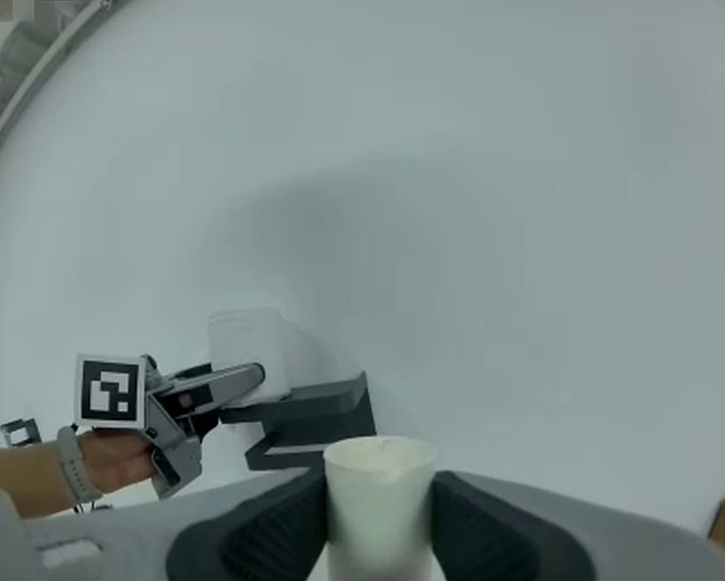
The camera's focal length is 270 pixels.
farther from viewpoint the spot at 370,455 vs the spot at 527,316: the spot at 527,316
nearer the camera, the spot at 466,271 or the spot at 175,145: the spot at 466,271
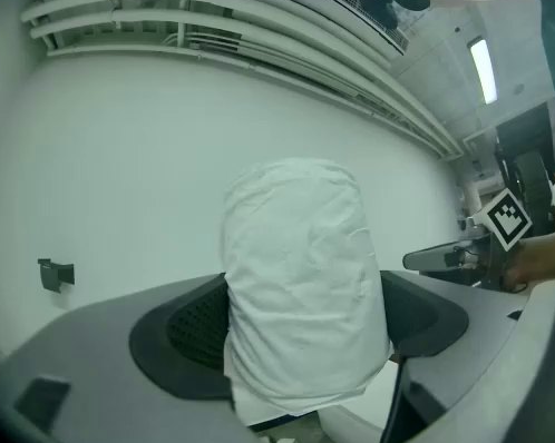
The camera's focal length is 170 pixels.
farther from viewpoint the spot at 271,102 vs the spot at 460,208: the spot at 460,208
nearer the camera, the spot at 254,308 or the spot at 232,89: the spot at 254,308
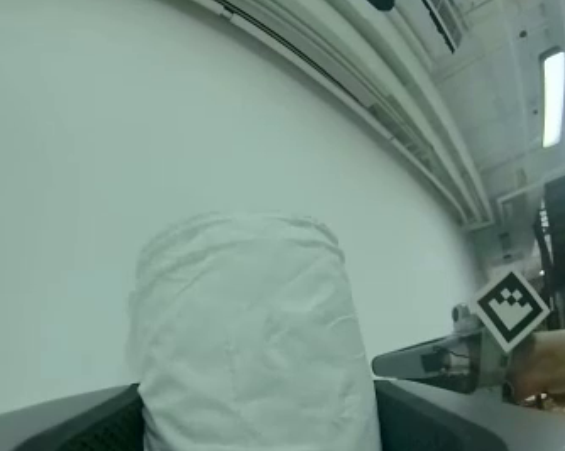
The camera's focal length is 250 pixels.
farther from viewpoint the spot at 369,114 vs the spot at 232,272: the spot at 369,114
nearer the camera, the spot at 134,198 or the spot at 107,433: the spot at 107,433
